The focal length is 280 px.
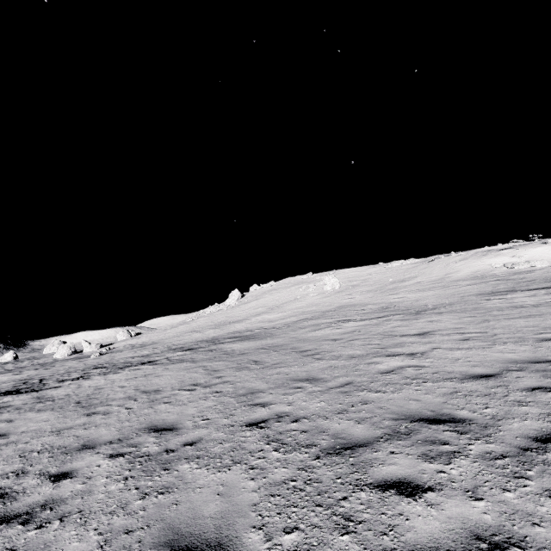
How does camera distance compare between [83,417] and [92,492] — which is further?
[83,417]

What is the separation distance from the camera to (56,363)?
1368 inches

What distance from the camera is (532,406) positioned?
4758 millimetres

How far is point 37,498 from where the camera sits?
445cm

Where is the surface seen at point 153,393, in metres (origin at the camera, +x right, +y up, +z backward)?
(-4.33, -4.21, -9.80)

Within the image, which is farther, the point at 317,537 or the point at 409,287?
the point at 409,287

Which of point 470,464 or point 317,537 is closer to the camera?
point 317,537

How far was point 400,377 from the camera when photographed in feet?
23.9

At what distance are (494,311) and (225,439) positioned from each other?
14.9 metres

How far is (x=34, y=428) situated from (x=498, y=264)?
38.1m

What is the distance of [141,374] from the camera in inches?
544

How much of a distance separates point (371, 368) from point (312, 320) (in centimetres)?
1519

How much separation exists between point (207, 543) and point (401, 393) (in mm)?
4857

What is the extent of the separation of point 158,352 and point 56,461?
1860 cm

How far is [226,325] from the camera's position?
118 ft

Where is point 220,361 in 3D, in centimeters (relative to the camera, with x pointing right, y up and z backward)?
(-272, -427, -1373)

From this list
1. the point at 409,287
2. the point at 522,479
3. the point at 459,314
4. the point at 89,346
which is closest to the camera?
the point at 522,479

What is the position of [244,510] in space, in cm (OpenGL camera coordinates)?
(-39, -293, -343)

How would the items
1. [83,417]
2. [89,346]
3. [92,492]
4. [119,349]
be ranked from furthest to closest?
[89,346] > [119,349] > [83,417] > [92,492]

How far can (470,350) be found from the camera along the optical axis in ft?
28.0

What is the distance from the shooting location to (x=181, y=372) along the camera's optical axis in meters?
12.7

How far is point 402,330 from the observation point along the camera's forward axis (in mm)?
13359

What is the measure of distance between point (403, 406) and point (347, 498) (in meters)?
2.80
